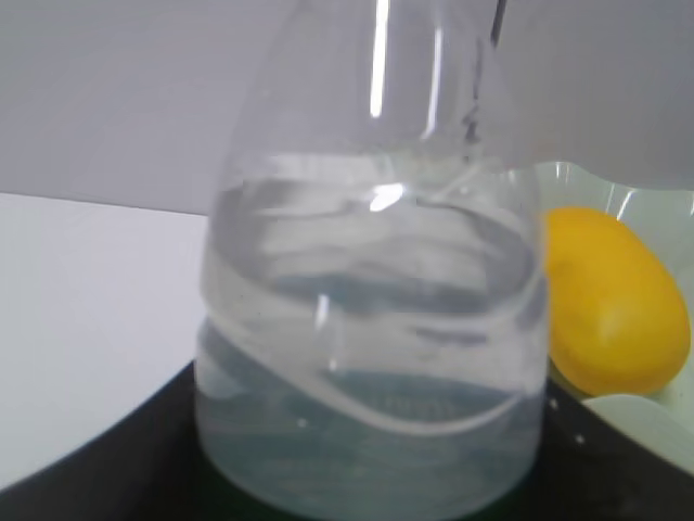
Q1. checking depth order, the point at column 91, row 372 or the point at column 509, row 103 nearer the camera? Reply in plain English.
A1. Looks like the point at column 91, row 372.

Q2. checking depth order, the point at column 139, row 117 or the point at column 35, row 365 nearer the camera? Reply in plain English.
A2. Looks like the point at column 35, row 365.

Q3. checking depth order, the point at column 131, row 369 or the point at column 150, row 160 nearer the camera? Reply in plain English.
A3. Looks like the point at column 131, row 369.

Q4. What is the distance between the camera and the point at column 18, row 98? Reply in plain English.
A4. I'd estimate 307 millimetres.

